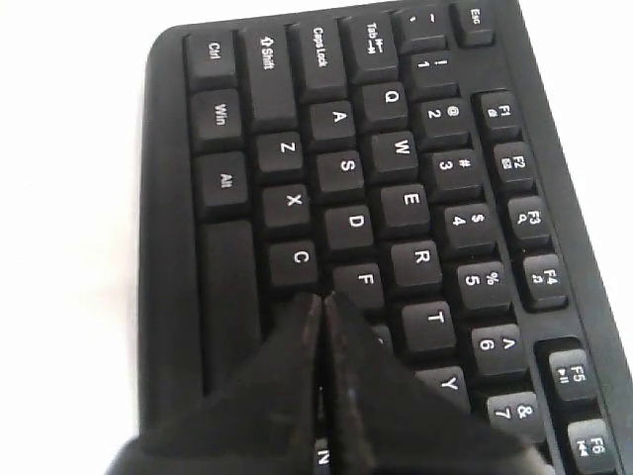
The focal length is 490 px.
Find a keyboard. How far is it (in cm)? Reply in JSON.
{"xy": [396, 198], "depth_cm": 15.8}
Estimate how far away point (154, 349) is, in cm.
14.9
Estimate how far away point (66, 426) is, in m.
0.155
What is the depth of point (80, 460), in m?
0.152
